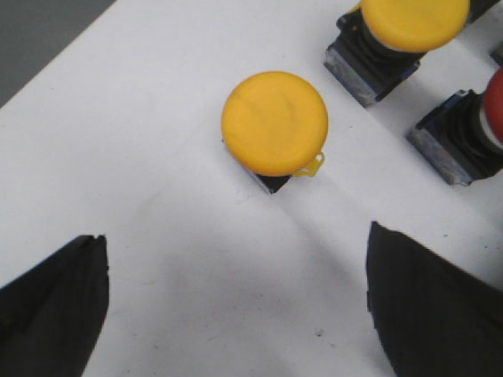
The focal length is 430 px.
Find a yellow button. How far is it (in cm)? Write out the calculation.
Location: (415, 7)
Endpoints: (362, 9), (468, 9)
Apparent span = 468 - 362 = 106 px
Physical span ≈ 3.7 cm
Depth = focal length · physical span / apparent span = 430 · 3.7 / 106 = 15.0 cm
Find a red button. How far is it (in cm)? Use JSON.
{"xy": [502, 92], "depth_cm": 15.1}
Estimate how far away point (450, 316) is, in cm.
8.2
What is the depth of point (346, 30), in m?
0.194
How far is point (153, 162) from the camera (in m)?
0.227
